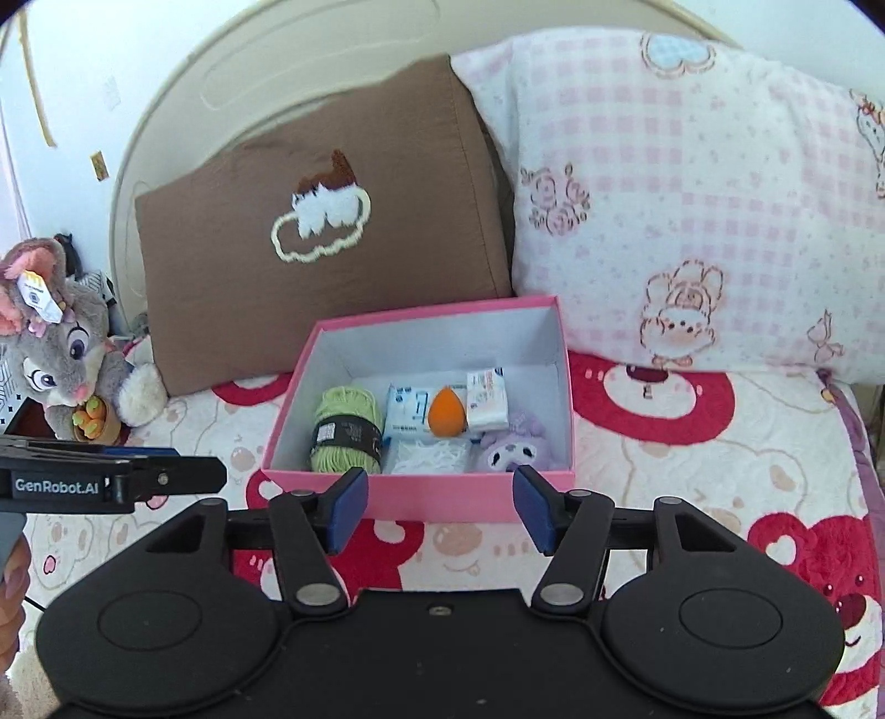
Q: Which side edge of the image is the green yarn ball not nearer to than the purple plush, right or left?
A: Right
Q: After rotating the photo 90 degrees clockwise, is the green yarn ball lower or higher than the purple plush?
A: Higher
